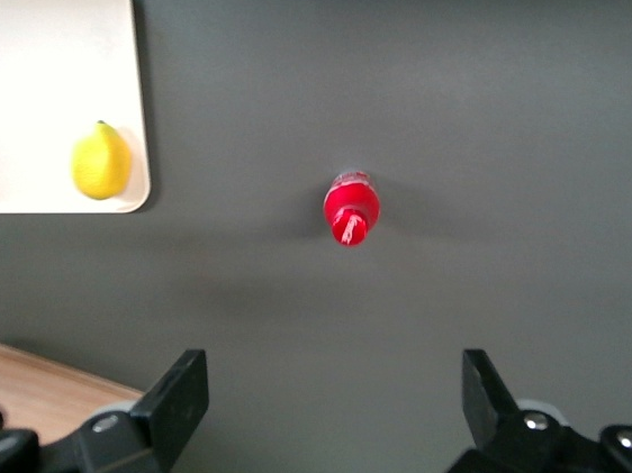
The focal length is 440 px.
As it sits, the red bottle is 0.182 m tall.
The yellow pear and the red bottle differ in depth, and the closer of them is the red bottle.
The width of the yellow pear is 0.069 m.
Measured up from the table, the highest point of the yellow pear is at 0.038 m.
